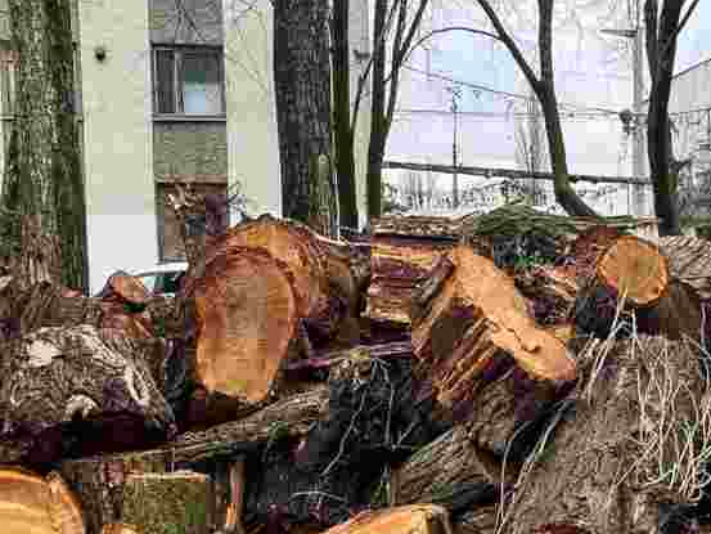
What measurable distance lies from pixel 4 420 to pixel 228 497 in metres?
1.14

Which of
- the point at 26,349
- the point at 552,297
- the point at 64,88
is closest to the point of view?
the point at 26,349

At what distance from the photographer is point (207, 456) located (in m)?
4.78

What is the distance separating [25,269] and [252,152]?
53.2 ft

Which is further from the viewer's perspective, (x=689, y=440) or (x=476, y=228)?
(x=476, y=228)

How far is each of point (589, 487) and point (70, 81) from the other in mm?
6065

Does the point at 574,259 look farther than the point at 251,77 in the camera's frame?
No

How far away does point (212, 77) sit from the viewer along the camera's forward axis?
2350 centimetres

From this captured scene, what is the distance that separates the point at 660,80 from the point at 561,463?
26.1 feet

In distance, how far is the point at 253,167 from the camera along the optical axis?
76.5 feet

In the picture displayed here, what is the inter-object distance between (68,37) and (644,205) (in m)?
22.8

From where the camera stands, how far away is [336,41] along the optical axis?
12788 millimetres

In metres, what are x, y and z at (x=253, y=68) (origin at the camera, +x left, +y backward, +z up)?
(2.41, -23.49, 4.70)

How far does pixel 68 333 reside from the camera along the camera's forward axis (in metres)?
4.61

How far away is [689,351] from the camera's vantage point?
471cm

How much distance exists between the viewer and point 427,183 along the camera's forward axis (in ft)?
106

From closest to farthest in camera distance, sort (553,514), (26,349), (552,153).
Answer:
(553,514) → (26,349) → (552,153)

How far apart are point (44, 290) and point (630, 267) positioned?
330 cm

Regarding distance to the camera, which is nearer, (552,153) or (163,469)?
(163,469)

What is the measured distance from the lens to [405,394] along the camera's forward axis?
15.7 ft

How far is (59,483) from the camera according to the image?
4.36 metres

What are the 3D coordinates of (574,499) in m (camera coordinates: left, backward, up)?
(-0.85, -3.72, -0.91)

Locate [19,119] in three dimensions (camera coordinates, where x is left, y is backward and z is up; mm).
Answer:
(2787, -8254, 1224)
